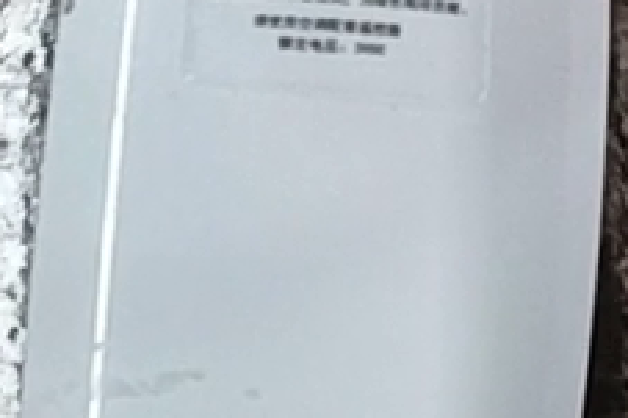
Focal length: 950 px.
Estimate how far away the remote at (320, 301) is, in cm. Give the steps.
True size: about 5.3 cm
Edge pixels: (32, 276), (591, 326)
Apparent size = sqrt((591 - 32)^2 + (326 - 276)^2) = 561 px
Depth = focal length * true size / apparent size = 950 * 5.3 / 561 = 9.0 cm
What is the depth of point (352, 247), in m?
0.086
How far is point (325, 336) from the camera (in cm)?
8.6
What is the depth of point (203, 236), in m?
0.087
